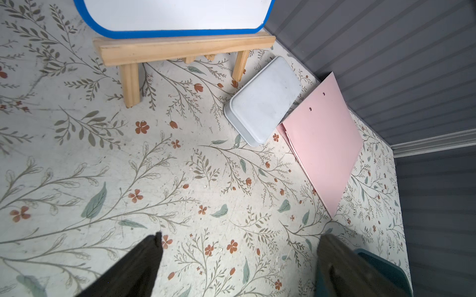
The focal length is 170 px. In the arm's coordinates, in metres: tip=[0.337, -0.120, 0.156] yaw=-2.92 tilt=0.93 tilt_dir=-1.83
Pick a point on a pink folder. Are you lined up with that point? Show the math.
Pink folder: at (319, 132)
Going straight down, the gripper lands at: (178, 223)
Gap right in the image: about 0.305 m
Gap up in the image: about 0.177 m
Image right, in the arm's axes = (cos(yaw), sin(yaw)) = (cos(-2.92), sin(-2.92)) = (-0.976, -0.220)
Image up, in the arm's axes = (-sin(yaw), cos(yaw)) = (0.220, -0.976)
Move = gap right * image right + gap up * image up = 0.305 * (-0.976, -0.220) + 0.177 * (0.220, -0.976) = (-0.259, -0.240) m
New position = tip + move = (0.337, -0.120) + (-0.259, -0.240) = (0.078, -0.360) m
Distance to move = sqrt((-0.259)^2 + (-0.240)^2) = 0.353 m
Lined up (within 0.02 m)? 0.353 >= 0.02, so no
